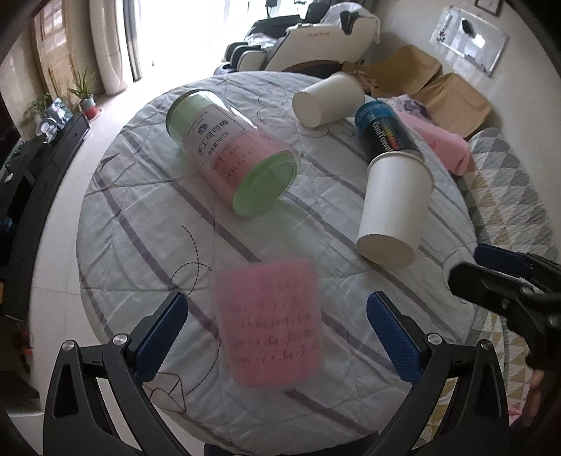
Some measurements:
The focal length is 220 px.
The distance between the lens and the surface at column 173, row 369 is 12cm.
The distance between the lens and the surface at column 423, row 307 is 17cm.
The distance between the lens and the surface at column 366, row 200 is 18cm.
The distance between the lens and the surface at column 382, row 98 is 111cm.
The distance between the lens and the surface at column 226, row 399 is 11cm.
